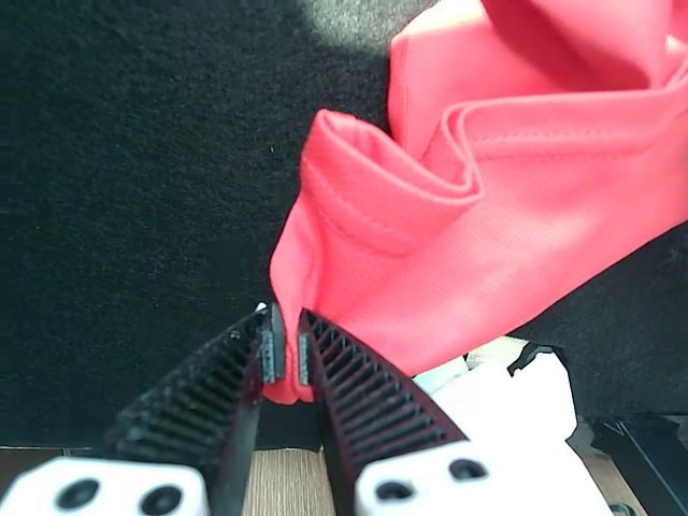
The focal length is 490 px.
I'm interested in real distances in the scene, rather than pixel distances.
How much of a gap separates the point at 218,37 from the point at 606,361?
0.26 meters

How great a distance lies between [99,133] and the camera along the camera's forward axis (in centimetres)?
17.9

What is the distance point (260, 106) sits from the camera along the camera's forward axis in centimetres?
17.8

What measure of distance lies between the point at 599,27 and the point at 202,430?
0.17 meters

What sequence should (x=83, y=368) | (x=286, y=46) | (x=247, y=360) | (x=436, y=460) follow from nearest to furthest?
(x=436, y=460) < (x=247, y=360) < (x=286, y=46) < (x=83, y=368)

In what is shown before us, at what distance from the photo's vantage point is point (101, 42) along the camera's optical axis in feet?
0.54

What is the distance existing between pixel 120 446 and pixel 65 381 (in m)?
0.18

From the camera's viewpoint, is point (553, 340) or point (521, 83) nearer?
point (521, 83)

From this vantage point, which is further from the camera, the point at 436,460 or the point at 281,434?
the point at 281,434

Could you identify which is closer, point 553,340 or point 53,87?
point 53,87

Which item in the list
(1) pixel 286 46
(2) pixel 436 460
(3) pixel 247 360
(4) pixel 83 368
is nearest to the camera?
(2) pixel 436 460

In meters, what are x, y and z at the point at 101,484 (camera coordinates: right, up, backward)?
(-0.033, -0.034, -0.071)

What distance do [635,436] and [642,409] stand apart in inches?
0.69

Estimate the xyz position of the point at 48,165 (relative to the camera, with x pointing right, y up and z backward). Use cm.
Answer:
(-10.6, 3.2, -18.3)

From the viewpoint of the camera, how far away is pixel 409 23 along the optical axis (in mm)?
168

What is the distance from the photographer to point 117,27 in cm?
16.2

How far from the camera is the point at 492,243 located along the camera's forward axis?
18.0 centimetres

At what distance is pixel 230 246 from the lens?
0.20 m

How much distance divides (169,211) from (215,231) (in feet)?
0.06

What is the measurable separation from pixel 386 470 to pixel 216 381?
4.2 centimetres

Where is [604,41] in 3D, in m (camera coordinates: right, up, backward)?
(0.090, 0.069, -0.161)

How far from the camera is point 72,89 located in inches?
6.72

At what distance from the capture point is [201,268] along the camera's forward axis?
209 mm
